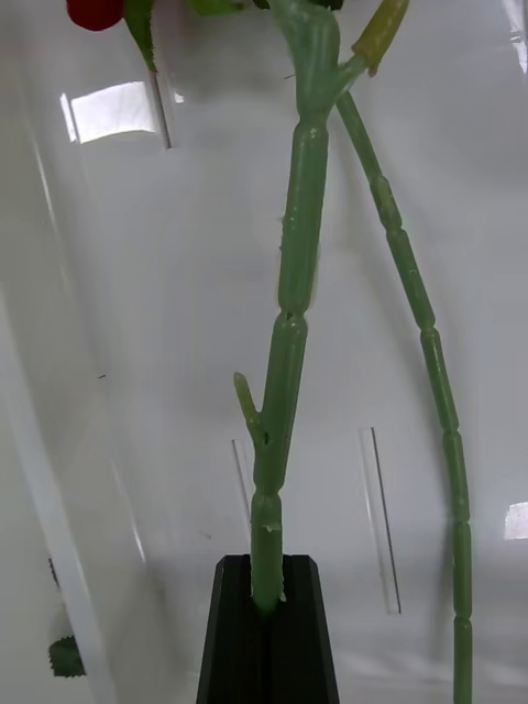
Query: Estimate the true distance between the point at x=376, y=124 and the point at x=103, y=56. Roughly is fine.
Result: 98 millimetres
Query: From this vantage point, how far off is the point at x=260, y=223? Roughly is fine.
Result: 148 millimetres
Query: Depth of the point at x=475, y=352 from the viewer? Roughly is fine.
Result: 138 millimetres
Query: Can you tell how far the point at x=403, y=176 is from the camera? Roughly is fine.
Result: 133 millimetres
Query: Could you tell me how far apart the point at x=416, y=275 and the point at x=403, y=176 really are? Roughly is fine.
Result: 31 millimetres
